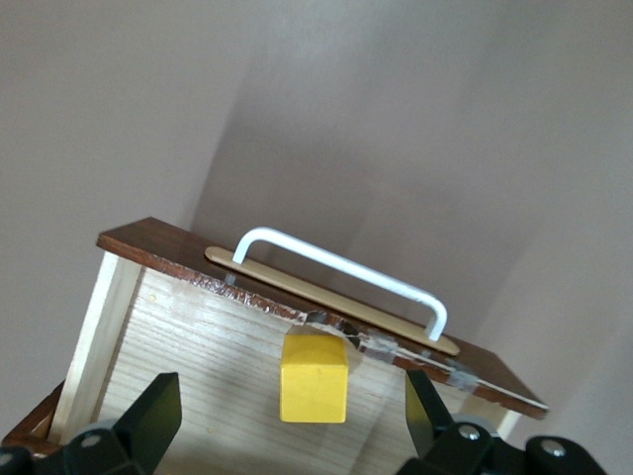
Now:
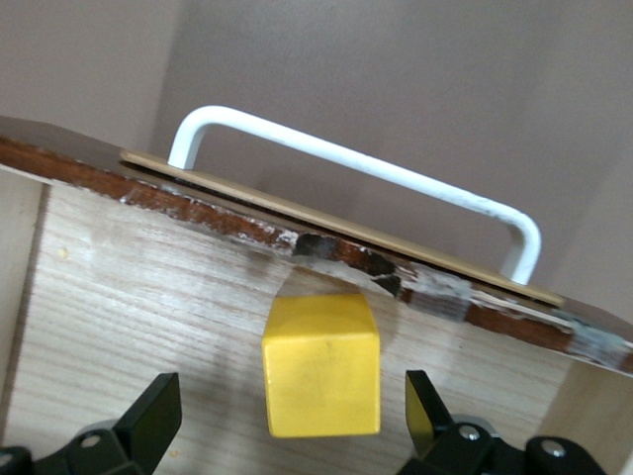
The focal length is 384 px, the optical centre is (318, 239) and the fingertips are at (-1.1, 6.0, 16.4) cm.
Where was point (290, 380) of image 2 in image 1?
[294, 389]
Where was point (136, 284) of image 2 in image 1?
[197, 320]
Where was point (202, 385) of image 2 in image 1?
[233, 386]
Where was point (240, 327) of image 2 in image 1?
[262, 351]
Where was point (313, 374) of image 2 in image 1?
[308, 386]
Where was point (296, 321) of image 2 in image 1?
[300, 353]
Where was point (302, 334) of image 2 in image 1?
[304, 363]
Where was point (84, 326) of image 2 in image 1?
[161, 344]
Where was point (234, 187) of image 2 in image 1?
[269, 275]
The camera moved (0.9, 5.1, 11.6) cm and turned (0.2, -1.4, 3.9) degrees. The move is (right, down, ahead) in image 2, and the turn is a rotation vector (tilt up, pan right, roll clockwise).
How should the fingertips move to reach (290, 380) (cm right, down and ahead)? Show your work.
Same point in image 1: (294, 389)
Lens distortion: small
Corrected for the turn = (294, 389) rotated by (-0.2, 1.4, -3.9) degrees = (314, 391)
Disparity in x = 314 - 290 = 24 px
Pixels from centre = 314 - 318 = -4 px
Depth = (focal length * move right - pixels from centre * move ahead) / disparity = (384 * 0.9 - (-4) * 11.6) / 24 = (345.6 - (-46.4)) / 24 = 392 / 24 = 16.3 cm
Right of the camera = (x - centre x) * depth / focal length = (290 - 318) * 16.3 / 384 = -1.2 cm
Down from the camera = (y - centre y) * depth / focal length = (380 - 239) * 16.3 / 384 = 6.0 cm
From the fingertips = (right, down, depth) - fingertips = (-1.2, 6.0, 16.3) - (-1.1, 6.0, 16.4) = (-0.1, 0.0, -0.1) cm
Is that point where the fingertips would close? yes
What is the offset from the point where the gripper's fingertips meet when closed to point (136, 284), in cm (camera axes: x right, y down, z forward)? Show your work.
Same point in image 1: (197, 320)
Lens distortion: small
Corrected for the turn = (197, 320) rotated by (-0.2, 1.4, -3.9) degrees = (213, 328)
Disparity in x = 213 - 136 = 77 px
Pixels from centre = 213 - 318 = -105 px
Depth = (focal length * move right - pixels from centre * move ahead) / disparity = (384 * 0.9 - (-105) * 11.6) / 77 = (345.6 - (-1218)) / 77 = 1563.6 / 77 = 20.3 cm
Right of the camera = (x - centre x) * depth / focal length = (136 - 318) * 20.3 / 384 = -9.6 cm
Down from the camera = (y - centre y) * depth / focal length = (284 - 239) * 20.3 / 384 = 2.4 cm
From the fingertips = (right, down, depth) - fingertips = (-9.6, 2.4, 20.3) - (-1.1, 6.0, 16.4) = (-8.5, -3.6, 3.9) cm
Is that point where the fingertips would close? no
